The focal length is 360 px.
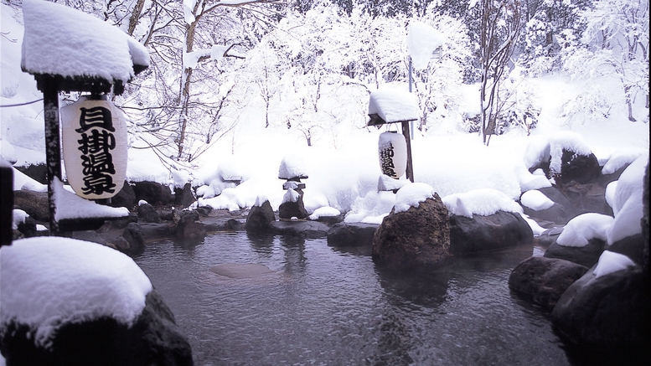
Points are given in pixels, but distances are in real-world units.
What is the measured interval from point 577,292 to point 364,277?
2.86 m

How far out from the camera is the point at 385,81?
2147 cm

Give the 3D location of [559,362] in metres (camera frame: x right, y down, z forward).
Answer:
(2.00, 1.54, 3.07)

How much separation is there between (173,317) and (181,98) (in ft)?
29.0

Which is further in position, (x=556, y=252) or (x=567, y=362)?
(x=556, y=252)

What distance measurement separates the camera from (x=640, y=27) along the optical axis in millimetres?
16500

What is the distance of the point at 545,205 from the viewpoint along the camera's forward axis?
1007 centimetres

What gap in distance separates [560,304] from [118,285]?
396 centimetres

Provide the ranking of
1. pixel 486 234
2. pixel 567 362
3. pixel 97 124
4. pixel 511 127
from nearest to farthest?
1. pixel 567 362
2. pixel 97 124
3. pixel 486 234
4. pixel 511 127

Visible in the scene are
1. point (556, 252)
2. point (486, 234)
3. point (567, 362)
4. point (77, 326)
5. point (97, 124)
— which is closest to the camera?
point (77, 326)

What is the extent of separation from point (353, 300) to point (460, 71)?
64.4ft

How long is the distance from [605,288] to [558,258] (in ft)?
7.25

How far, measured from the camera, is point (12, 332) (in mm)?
2049

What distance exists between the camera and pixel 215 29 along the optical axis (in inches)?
506

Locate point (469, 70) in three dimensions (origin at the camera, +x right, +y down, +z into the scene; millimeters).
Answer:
(10427, -8123, 25938)

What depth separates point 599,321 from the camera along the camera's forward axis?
10.2 feet

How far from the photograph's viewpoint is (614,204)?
3.70 m

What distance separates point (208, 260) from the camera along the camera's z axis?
7.03 meters

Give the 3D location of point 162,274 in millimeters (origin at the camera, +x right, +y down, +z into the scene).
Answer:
(-2749, 1537, 6031)

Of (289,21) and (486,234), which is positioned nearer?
(486,234)

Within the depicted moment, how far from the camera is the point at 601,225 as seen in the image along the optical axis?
5098 millimetres

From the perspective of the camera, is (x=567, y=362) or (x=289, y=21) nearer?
(x=567, y=362)

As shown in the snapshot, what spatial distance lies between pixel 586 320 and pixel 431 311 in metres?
1.51
